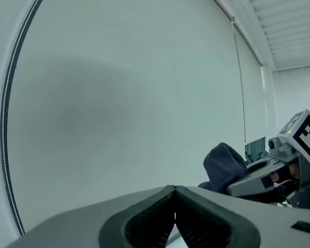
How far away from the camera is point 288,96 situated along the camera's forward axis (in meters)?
2.60

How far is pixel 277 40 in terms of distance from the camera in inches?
82.21

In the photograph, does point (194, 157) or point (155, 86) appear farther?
point (194, 157)

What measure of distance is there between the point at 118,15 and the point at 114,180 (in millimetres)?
684

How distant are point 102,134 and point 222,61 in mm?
1201

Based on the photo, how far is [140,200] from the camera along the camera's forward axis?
84 mm

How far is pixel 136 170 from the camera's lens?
0.50 m

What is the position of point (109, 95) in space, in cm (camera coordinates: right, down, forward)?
(-16.5, -10.2, 46.5)

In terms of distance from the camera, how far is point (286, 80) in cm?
268.8

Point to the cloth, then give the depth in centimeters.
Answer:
[225, 162], 21.5 centimeters

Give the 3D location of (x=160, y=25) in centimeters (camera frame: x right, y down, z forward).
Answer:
(1.6, -54.7, 63.2)

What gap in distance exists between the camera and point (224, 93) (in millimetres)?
1007

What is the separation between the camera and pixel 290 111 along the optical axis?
2515mm

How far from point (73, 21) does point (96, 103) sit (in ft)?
1.07

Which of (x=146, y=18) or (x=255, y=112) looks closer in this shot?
(x=146, y=18)

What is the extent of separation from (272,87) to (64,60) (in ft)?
12.53

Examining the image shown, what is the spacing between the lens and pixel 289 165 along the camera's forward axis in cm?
13.7
